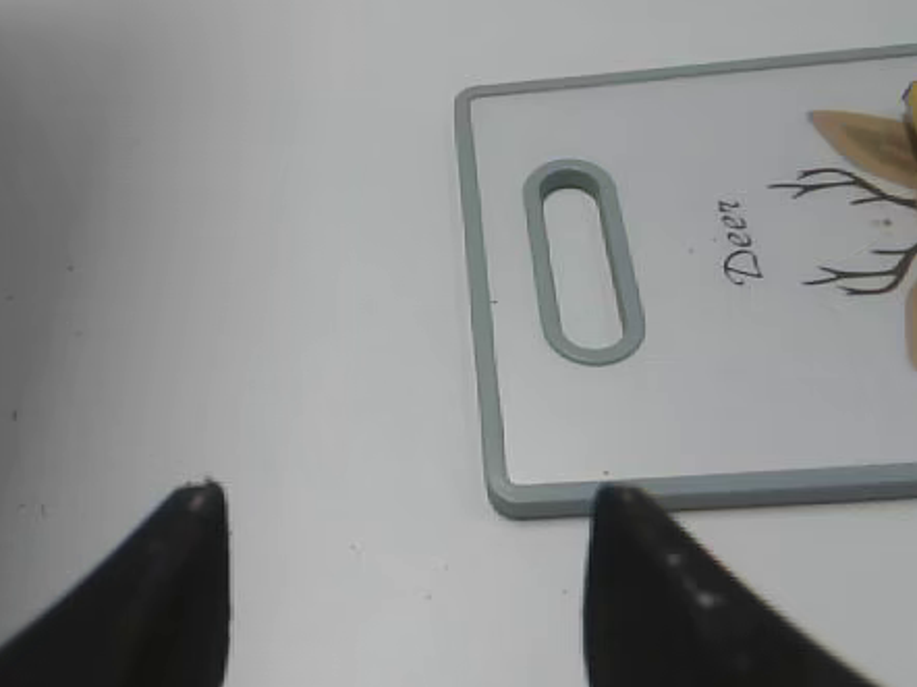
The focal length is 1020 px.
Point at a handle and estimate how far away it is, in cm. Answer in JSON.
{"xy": [569, 175], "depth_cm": 45.1}
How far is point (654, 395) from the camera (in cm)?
37.7
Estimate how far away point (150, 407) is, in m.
0.399
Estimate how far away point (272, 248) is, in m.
0.446
